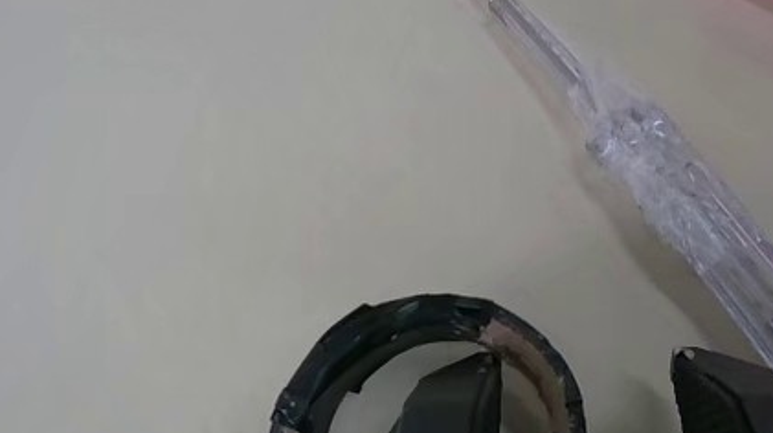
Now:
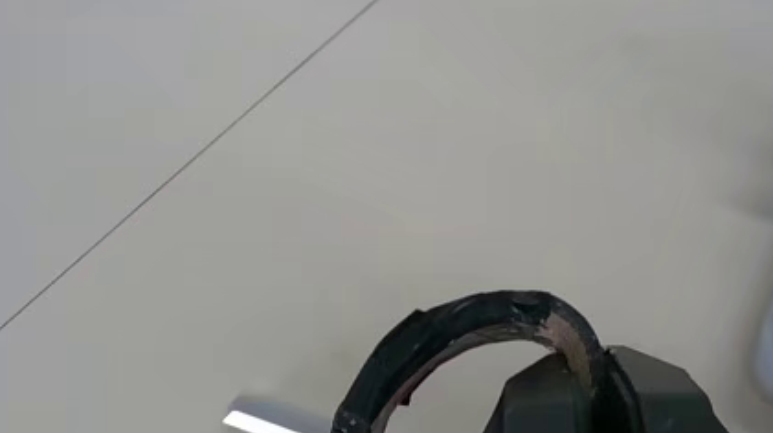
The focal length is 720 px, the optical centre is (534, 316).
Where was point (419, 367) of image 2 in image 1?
on the gripper
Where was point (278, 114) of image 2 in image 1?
out of view
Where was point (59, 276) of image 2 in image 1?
out of view
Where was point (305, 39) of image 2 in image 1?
out of view
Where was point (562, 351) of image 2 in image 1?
on the gripper
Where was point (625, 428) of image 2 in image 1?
on the gripper
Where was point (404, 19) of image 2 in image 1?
out of view
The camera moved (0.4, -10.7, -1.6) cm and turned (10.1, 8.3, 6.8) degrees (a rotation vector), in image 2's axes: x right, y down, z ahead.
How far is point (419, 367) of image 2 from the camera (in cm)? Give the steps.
In image 1: it moves with the camera, so can't triangulate
Depth by eye: about 9.0 cm
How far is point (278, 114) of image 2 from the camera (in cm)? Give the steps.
In image 1: out of view, so can't triangulate
Depth by eye: about 28.1 cm
